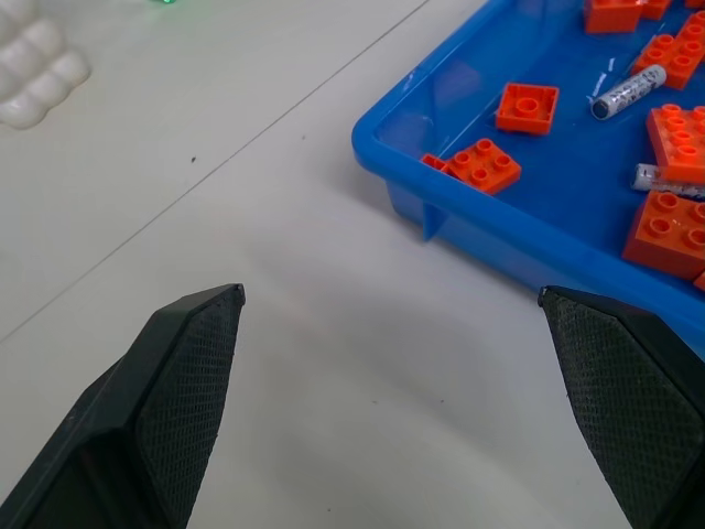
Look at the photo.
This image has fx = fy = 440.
camera to the surface at (164, 337) distance pls
Give it in millimeters. Roughly is fine. Answer in JSON. Answer: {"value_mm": 69}
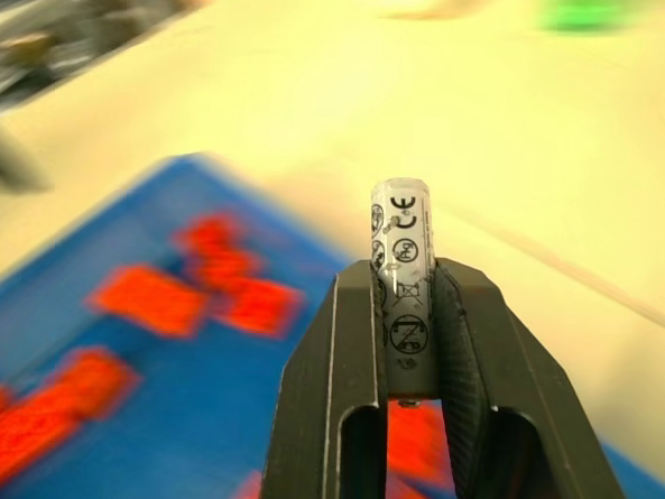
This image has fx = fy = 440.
camera to the surface at (98, 444) distance pls
Give it in millimeters. Roughly is fine. Answer in JSON. Answer: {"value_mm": 223}
